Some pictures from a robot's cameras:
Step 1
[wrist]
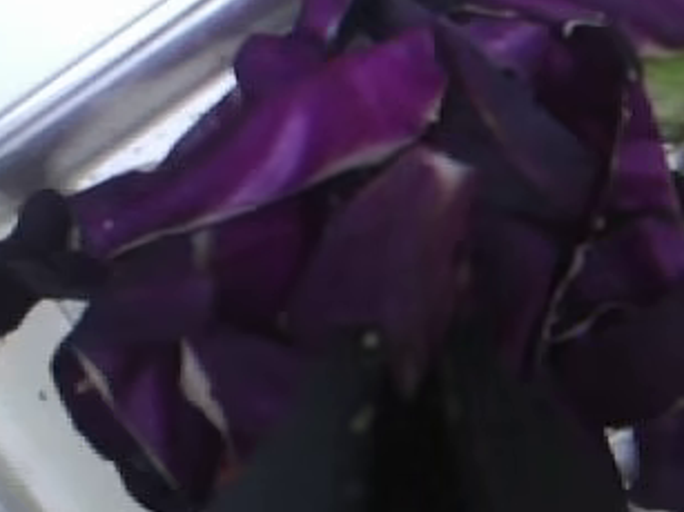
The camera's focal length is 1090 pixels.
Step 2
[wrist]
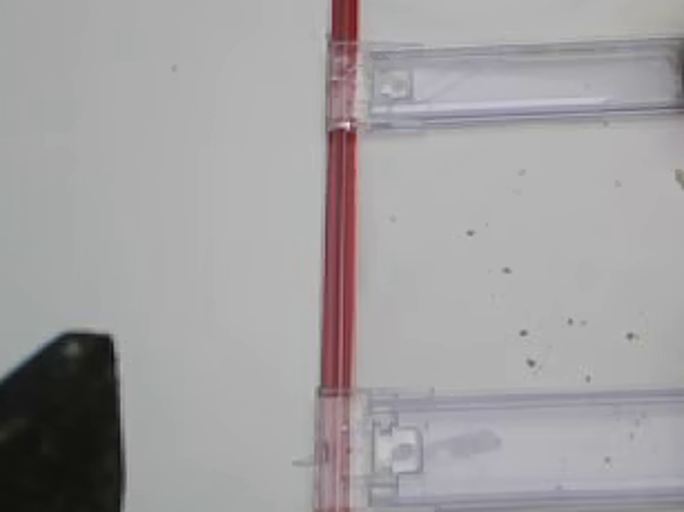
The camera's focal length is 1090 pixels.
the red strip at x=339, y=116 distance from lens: 398 mm.
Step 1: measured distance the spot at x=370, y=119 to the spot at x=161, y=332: 44 mm.
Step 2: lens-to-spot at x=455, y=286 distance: 362 mm.
